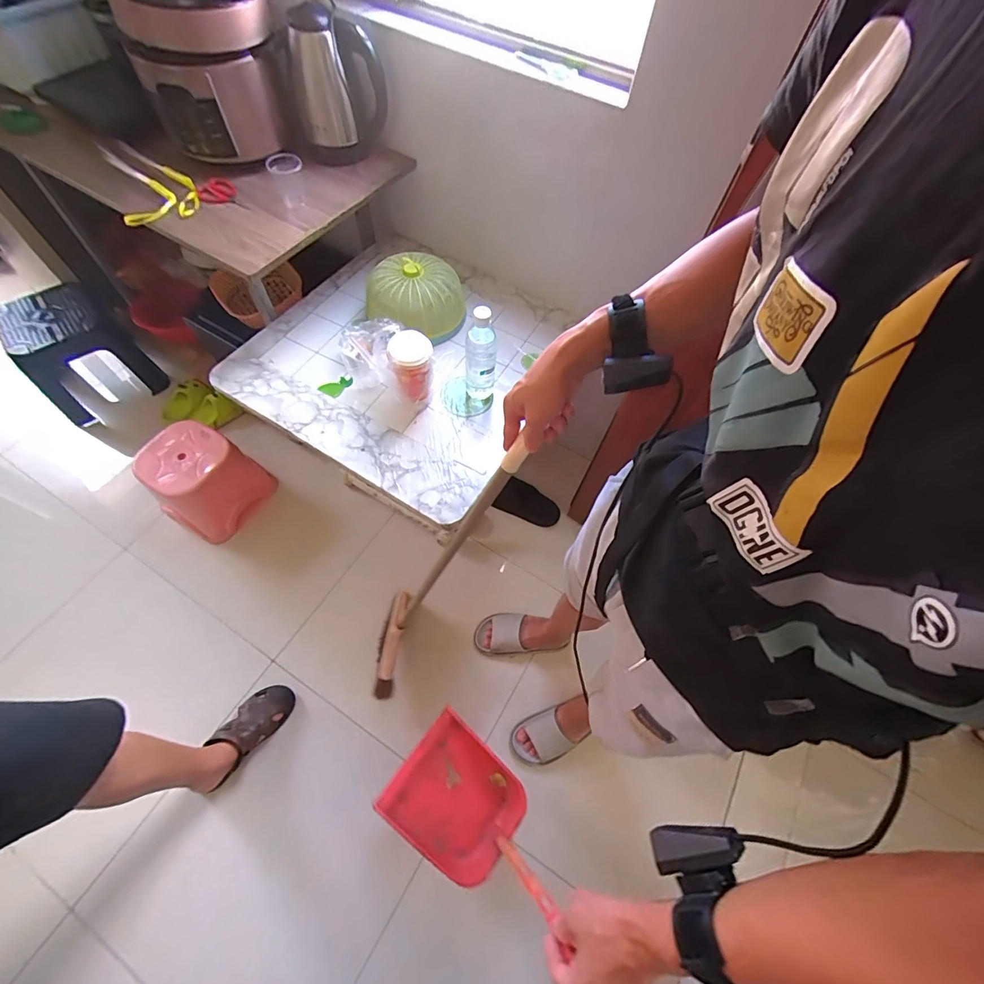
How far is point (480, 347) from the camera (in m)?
0.89
